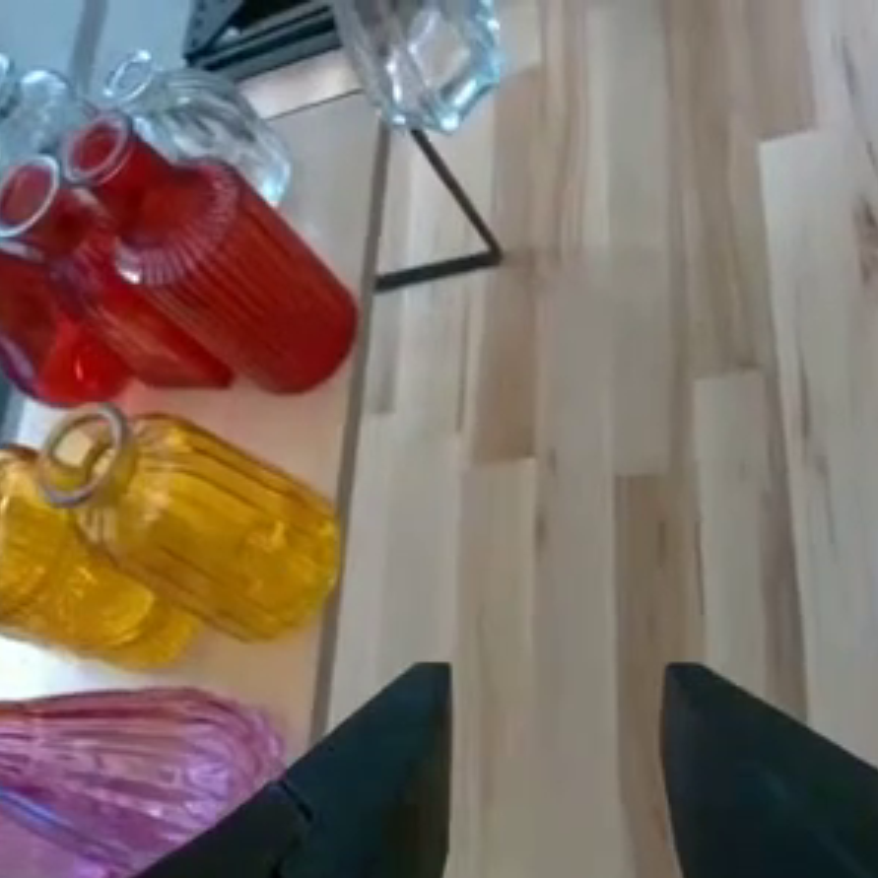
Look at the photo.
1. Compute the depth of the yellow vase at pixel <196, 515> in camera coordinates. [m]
Somewhere near 0.312 m.
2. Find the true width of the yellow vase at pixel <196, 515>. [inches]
About 2.1 in across.
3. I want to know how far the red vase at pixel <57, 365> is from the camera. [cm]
43.5 cm.
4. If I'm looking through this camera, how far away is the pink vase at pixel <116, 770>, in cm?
Around 29.8 cm.
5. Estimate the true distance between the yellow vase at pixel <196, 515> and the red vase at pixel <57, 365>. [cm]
Around 17.4 cm.
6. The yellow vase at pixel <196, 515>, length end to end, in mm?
I'd guess 112 mm.
